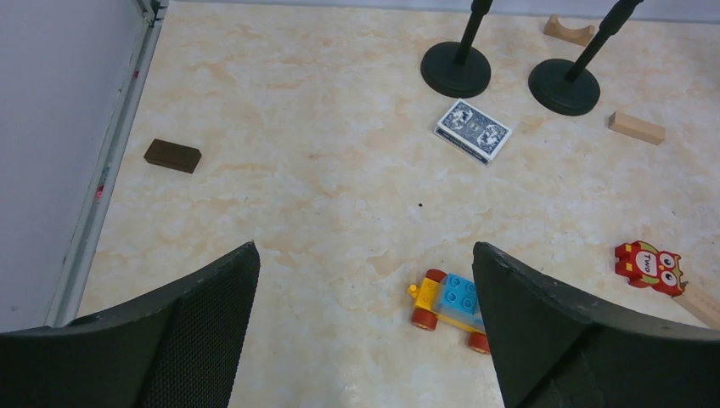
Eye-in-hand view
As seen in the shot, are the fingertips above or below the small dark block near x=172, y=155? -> below
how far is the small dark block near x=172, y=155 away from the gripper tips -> 39.5 centimetres
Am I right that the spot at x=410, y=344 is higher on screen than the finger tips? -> no
